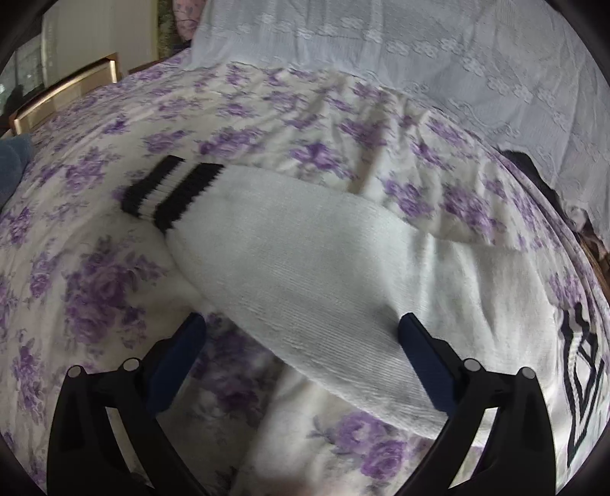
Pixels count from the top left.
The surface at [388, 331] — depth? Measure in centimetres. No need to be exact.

10

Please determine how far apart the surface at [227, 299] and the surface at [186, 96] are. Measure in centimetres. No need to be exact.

34

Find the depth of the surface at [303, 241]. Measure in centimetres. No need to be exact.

13

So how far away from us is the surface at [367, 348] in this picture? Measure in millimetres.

97

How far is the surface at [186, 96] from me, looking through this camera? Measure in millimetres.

270

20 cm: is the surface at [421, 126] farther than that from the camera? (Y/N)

Y

